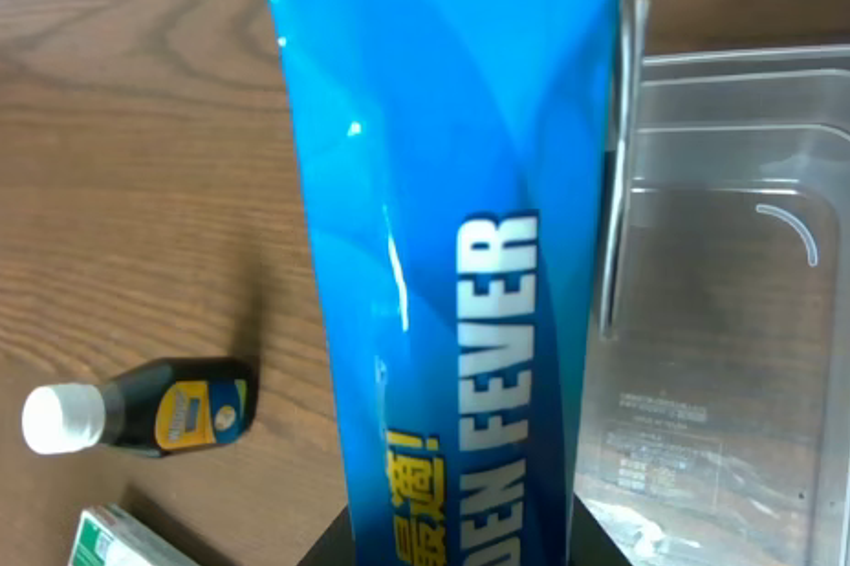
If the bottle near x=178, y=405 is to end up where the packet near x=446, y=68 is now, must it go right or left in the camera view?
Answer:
Right
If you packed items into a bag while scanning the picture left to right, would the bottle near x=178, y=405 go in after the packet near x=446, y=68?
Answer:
No
